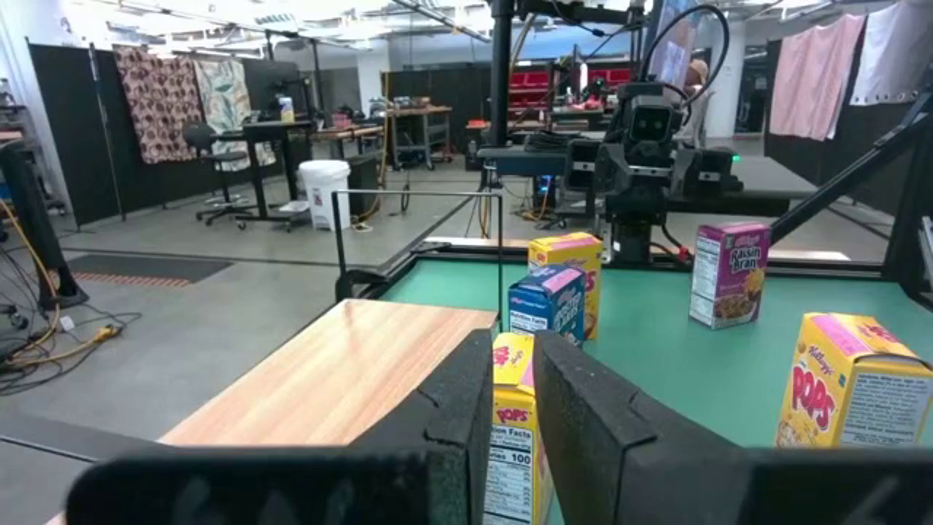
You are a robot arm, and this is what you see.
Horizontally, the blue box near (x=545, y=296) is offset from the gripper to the right.
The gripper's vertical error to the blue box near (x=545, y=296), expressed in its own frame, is 9.8 cm down.
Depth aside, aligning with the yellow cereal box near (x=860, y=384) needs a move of 21.6 cm right and 10.1 cm down.
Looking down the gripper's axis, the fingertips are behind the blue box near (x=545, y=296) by 25.6 cm.
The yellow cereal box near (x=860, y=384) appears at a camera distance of 27.1 cm.
